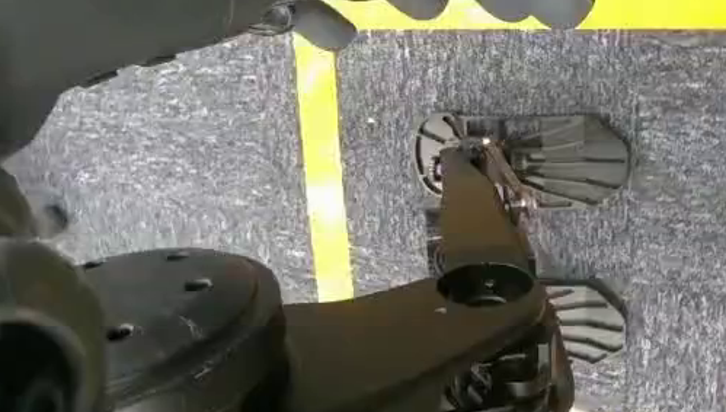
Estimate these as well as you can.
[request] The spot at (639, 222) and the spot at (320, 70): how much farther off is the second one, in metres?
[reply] 0.160 m.
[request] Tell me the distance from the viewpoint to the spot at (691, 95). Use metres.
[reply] 0.531 m.
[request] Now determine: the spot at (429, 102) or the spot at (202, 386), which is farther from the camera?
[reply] The spot at (429, 102).
